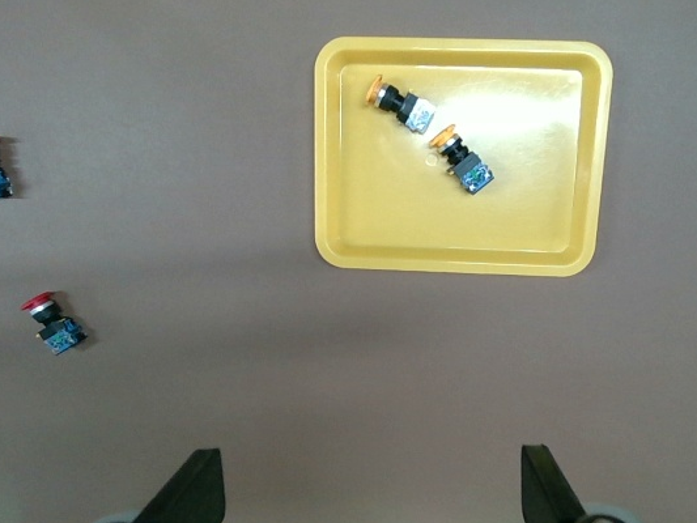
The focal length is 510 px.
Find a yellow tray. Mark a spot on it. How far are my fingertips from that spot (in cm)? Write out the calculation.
Where the fingertips would meet: pixel (372, 455), depth ~ 16.4 cm
Yellow tray: pixel (526, 102), depth ~ 59.2 cm
Ahead = object depth - fingertip depth = 59.2 - 16.4 = 42.8 cm
Right of the fingertips ~ 15.2 cm
Down from the fingertips ~ -25.8 cm
Distance = sqrt(ahead**2 + right**2 + down**2) = sqrt(42.8**2 + 15.2**2 + (-25.8)**2) = 52.2 cm
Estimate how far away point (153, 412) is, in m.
0.698
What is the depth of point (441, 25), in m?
0.581
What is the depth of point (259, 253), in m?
0.645
